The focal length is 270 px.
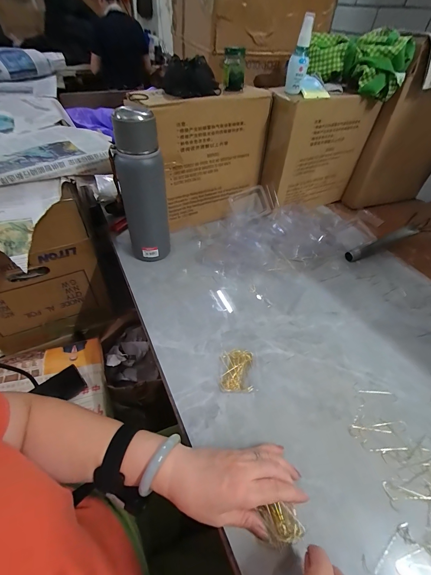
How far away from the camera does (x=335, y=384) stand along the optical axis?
0.418 m

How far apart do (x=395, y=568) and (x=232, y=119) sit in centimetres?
71.5

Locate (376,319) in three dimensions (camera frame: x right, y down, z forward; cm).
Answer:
(30.8, 6.2, 51.6)

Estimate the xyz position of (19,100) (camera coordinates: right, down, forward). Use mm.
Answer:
(-664, -633, 911)

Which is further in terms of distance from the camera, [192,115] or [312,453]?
[192,115]

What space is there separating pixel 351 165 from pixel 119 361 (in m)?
0.824

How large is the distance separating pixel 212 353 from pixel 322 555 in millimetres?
257

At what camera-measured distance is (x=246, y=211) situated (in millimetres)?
730

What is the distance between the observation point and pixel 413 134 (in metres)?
0.715

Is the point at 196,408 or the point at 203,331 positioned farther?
the point at 203,331

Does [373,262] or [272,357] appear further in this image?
[373,262]

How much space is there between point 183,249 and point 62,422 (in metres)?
0.405

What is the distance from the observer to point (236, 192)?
68.6 centimetres

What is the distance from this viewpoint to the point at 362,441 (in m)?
0.362

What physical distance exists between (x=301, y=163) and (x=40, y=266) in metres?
0.672

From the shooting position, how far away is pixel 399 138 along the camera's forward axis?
2.335 ft

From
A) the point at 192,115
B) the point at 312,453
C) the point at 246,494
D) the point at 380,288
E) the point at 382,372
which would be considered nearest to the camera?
the point at 246,494

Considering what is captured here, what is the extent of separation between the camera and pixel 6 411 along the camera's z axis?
277mm

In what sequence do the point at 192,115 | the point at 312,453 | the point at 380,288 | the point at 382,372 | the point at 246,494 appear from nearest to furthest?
the point at 246,494 → the point at 312,453 → the point at 382,372 → the point at 192,115 → the point at 380,288

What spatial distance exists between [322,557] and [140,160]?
1.777ft

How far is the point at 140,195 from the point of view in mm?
499

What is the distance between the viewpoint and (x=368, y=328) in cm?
50.0

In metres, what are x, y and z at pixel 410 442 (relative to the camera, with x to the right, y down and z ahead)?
(0.264, 0.209, 0.364)
